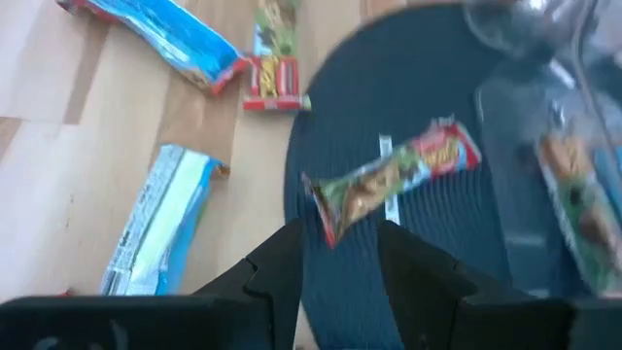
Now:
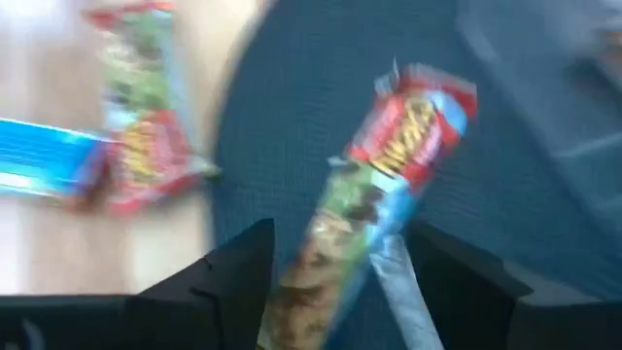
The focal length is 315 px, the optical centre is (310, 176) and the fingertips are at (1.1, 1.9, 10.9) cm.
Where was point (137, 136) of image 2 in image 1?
[271, 66]
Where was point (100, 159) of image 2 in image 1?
[238, 69]
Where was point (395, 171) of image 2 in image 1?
[427, 165]
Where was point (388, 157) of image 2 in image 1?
[428, 158]
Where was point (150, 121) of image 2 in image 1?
[281, 61]
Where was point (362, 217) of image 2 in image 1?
[405, 174]
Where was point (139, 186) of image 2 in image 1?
[265, 96]
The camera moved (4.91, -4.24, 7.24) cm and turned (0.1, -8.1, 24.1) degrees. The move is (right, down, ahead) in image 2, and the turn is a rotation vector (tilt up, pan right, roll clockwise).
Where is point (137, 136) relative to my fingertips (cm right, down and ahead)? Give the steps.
In image 1: (271, 66)
Lens distortion: small
With the camera's turn undone = (271, 66) rotated by (-0.1, 8.1, -24.1) degrees = (274, 84)
Parallax in x = 274 - 137 = 137 px
Pixels from centre = 274 - 310 = -36 px
Depth = (focal length · move right - pixels from centre · move ahead) / parallax = (315 · 4.91 - (-36) · 7.24) / 137 = (1546.65 - (-260.64)) / 137 = 1807.29 / 137 = 13.2 cm
Right of the camera = (x - centre x) · depth / focal length = (137 - 310) · 13.2 / 315 = -7.2 cm
Down from the camera = (y - centre y) · depth / focal length = (136 - 176) · 13.2 / 315 = -1.7 cm
From the fingertips = (right, down, depth) - fingertips = (-7.2, -1.7, 13.2) - (1.1, 1.9, 10.9) = (-8.3, -3.6, 2.3) cm
Between the fingers? no
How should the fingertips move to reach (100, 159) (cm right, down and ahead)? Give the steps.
In image 1: (238, 69)
Lens distortion: small
With the camera's turn undone = (238, 69) rotated by (-0.1, 8.1, -24.1) degrees = (247, 101)
Parallax in x = 247 - 100 = 147 px
Pixels from centre = 247 - 310 = -63 px
Depth = (focal length · move right - pixels from centre · move ahead) / parallax = (315 · 4.91 - (-63) · 7.24) / 147 = (1546.65 - (-456.12)) / 147 = 2002.77 / 147 = 13.6 cm
Right of the camera = (x - centre x) · depth / focal length = (100 - 310) · 13.6 / 315 = -9.1 cm
Down from the camera = (y - centre y) · depth / focal length = (159 - 176) · 13.6 / 315 = -0.7 cm
From the fingertips = (right, down, depth) - fingertips = (-9.1, -0.7, 13.6) - (1.1, 1.9, 10.9) = (-10.2, -2.6, 2.7) cm
Between the fingers? no
